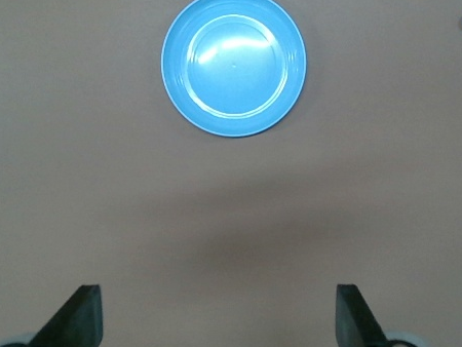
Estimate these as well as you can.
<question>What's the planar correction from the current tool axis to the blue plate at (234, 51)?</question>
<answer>0.6 centimetres left / 15.4 centimetres up</answer>
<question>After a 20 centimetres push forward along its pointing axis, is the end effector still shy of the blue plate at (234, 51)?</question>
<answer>Yes</answer>
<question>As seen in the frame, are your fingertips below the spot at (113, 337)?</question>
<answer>No</answer>
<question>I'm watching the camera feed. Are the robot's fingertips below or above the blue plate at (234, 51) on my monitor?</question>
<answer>Below</answer>
